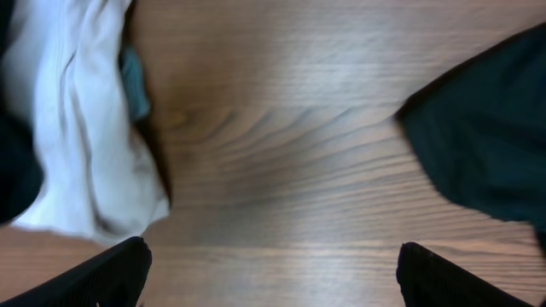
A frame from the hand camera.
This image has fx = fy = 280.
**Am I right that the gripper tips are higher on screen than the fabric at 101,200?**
no

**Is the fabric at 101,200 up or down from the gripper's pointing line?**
down

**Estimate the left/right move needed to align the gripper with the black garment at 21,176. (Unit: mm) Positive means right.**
-156

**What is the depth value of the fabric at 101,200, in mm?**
201

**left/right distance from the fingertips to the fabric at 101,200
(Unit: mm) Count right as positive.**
-126

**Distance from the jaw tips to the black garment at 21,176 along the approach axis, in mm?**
76

